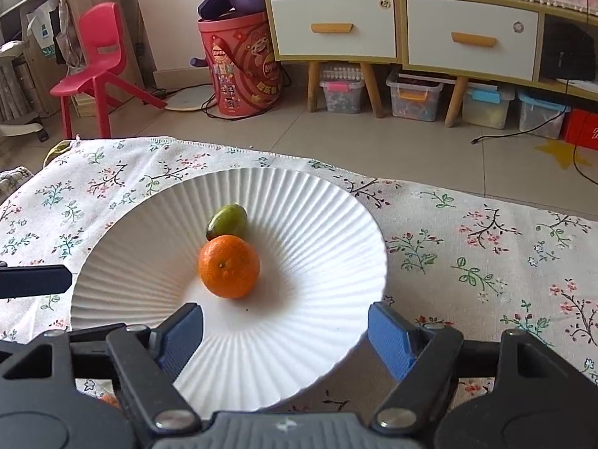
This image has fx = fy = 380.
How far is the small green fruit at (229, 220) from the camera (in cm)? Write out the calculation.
Real size ≈ 2.9 cm
Endpoints: (209, 222), (247, 220)
Size in the image = √((247 − 209)² + (222 − 220)²) = 38 px
Depth = focal length × real size / size in the image = 380 × 2.9 / 38 = 29.0 cm
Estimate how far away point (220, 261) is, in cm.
24.5
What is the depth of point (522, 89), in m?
0.910
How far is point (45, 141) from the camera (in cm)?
150.6
